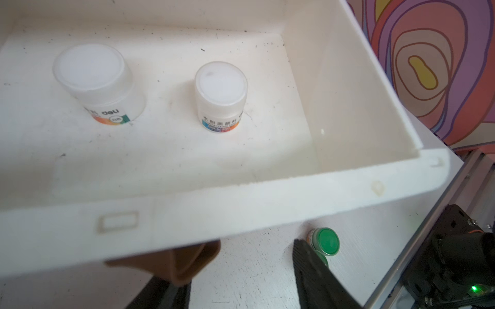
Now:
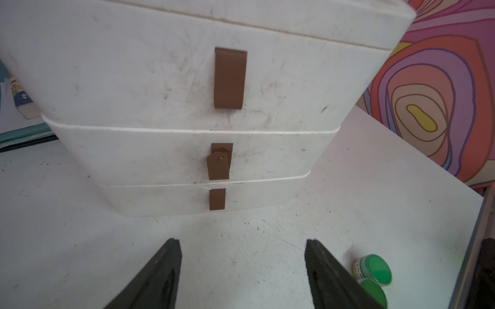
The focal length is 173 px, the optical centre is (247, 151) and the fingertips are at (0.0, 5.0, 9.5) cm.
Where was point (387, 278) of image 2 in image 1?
[334, 249]
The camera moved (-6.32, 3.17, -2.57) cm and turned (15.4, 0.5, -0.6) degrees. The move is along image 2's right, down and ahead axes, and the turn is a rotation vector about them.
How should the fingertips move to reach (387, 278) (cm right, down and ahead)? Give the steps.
Same point in image 1: (334, 249)
Lens distortion: small
Corrected for the turn = (334, 249) rotated by (-15.4, -0.5, 0.6) degrees = (350, 324)
Parallax in y = 324 - 278 = 46 px
Pixels from centre = 324 - 151 = 173 px
Depth = (focal length × move down - pixels from centre × move ahead) / parallax = (173 × 3.17 - 173 × (-2.57)) / 46 = (548.41 - (-444.61)) / 46 = 993.02 / 46 = 21.6 cm
Right of the camera ≈ 17.6 cm
Down from the camera ≈ 14.9 cm
Offset = (right, down, depth) - fingertips = (17.6, 14.9, 21.6) - (0.0, 5.0, 9.5) = (17.6, 9.9, 12.1) cm
Between the fingers? no
